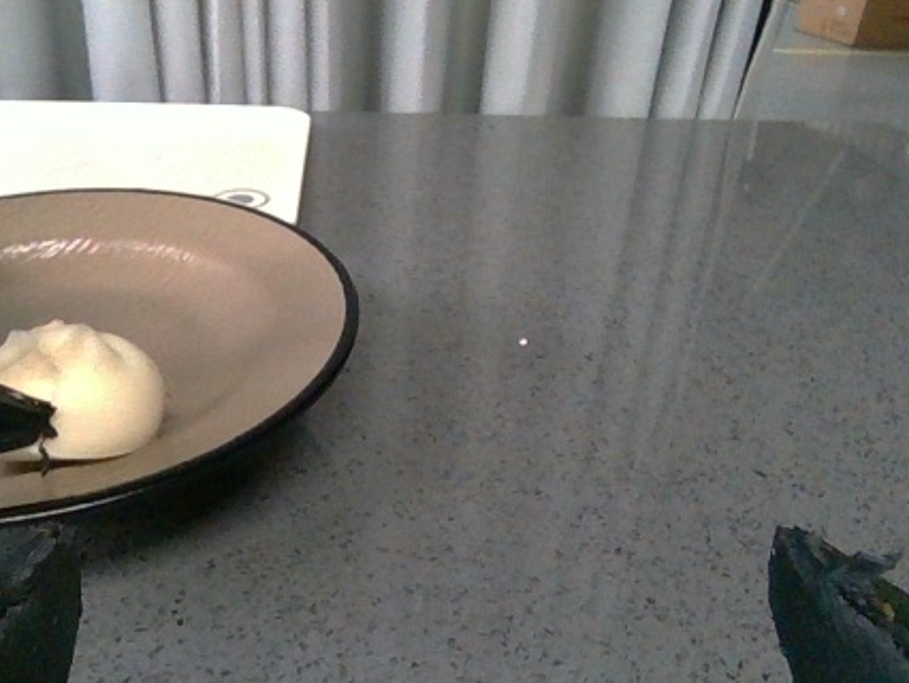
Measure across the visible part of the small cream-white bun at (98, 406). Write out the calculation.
True size ~ 4.4 cm
Edges: (29, 332), (137, 447)
Apparent size = sqrt((137 - 29)**2 + (447 - 332)**2) = 158 px
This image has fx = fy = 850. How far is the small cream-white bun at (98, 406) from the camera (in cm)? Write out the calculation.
Distance = focal length * true size / apparent size = 850 * 4.4 / 158 = 23.7 cm
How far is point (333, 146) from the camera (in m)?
0.64
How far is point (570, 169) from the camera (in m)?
0.60
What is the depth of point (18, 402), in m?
0.22
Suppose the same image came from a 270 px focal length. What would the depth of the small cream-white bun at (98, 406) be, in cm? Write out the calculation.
Distance = focal length * true size / apparent size = 270 * 4.4 / 158 = 7.5 cm
